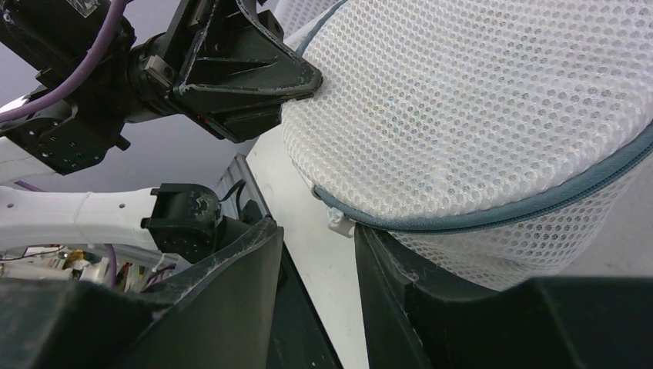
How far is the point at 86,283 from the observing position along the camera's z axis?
1.36 inches

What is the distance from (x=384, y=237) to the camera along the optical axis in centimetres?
11.5

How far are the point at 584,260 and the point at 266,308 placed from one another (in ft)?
0.618

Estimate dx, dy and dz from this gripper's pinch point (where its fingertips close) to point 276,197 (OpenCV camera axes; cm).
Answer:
(-7.2, 0.2, 37.5)

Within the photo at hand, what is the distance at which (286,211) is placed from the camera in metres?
0.482

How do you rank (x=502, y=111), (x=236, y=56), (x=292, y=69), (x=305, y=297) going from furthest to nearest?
(x=305, y=297), (x=236, y=56), (x=292, y=69), (x=502, y=111)

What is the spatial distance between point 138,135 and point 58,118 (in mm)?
410

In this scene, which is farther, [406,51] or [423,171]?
[406,51]

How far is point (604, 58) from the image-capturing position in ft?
0.384

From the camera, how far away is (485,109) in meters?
0.128

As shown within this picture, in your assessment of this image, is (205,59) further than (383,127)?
Yes

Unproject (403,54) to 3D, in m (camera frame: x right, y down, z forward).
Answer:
(0.038, -0.062, 0.159)

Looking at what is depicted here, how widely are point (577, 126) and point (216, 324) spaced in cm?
12.8

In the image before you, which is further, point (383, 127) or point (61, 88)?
point (61, 88)

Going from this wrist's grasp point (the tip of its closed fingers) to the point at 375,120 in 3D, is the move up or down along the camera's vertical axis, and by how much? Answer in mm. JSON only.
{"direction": "up", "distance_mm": 47}

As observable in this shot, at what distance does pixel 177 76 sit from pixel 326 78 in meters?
0.092

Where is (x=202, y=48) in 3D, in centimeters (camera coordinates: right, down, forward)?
(-7.3, -8.1, 19.9)

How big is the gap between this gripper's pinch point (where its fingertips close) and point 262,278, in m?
0.045

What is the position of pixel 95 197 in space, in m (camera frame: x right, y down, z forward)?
(-0.277, 0.017, 0.400)

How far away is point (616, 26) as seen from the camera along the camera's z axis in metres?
0.118

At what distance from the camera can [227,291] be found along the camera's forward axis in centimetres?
7.2

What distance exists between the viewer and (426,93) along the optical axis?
145 millimetres

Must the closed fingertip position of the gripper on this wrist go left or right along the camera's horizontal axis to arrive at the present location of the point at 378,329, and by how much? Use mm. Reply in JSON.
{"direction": "right", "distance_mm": 19}

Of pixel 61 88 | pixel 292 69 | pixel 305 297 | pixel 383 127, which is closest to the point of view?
pixel 383 127

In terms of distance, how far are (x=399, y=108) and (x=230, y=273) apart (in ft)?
0.337

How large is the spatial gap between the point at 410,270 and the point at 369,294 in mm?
31

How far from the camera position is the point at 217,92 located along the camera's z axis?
7.32 inches
